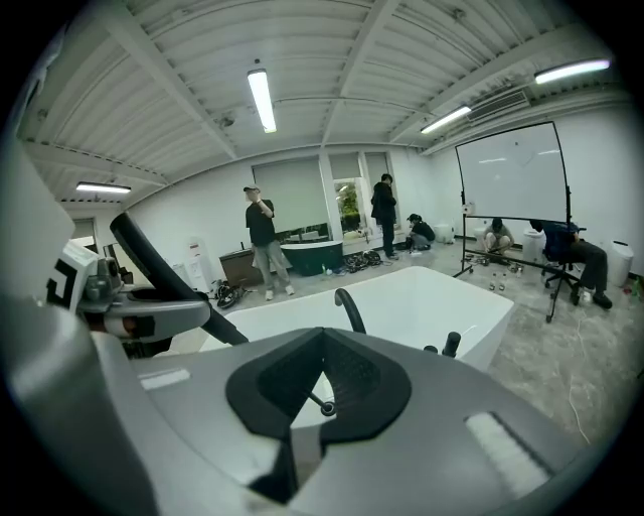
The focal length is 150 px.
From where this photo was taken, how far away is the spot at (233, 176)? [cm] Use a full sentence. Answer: Relative to the camera, the spot at (233, 176) sits at a depth of 278.8 centimetres.
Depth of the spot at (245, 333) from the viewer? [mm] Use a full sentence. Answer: Relative to the camera, the spot at (245, 333) sits at a depth of 850 millimetres.
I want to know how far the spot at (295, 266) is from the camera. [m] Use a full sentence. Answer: Seen from the camera, the spot at (295, 266) lies at a depth of 2.872 metres.
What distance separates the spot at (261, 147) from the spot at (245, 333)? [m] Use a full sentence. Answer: The spot at (245, 333) lies at a distance from the spot at (261, 147) of about 3.283 metres.
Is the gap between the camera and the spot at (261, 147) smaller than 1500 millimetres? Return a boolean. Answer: False
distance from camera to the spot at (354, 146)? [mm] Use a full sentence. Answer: The depth of the spot at (354, 146) is 3119 millimetres.
